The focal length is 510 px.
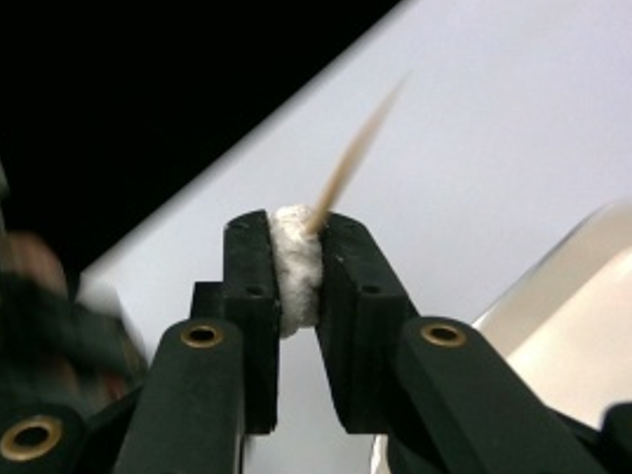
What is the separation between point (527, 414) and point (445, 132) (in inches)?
11.64

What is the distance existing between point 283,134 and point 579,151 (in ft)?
0.856

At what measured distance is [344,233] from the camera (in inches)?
3.88

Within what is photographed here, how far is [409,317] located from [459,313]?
0.164 meters

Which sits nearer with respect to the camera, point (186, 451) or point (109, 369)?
point (186, 451)

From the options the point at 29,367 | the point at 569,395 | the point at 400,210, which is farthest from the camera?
the point at 400,210

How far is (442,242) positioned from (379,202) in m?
0.061

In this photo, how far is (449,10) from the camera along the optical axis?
46.5 centimetres

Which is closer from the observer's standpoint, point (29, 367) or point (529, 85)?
point (29, 367)

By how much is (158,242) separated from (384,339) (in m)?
0.396

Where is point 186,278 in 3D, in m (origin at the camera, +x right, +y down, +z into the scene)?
(-0.097, 0.031, 0.375)

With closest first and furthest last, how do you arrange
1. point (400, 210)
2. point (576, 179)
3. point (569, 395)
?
point (569, 395), point (576, 179), point (400, 210)

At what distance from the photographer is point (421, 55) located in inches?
16.93

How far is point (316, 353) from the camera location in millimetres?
260

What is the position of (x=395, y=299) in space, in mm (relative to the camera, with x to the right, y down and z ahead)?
(11, 9, 78)

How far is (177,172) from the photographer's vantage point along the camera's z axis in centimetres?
105.7

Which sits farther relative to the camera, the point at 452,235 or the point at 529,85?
the point at 529,85

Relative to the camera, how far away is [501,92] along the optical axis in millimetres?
333

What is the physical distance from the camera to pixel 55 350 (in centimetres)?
17.0

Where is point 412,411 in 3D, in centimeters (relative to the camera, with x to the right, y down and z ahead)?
(1.3, 2.4, 7.4)

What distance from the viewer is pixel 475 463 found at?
0.174 ft

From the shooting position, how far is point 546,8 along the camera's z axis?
0.376m

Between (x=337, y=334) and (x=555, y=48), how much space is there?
318 mm
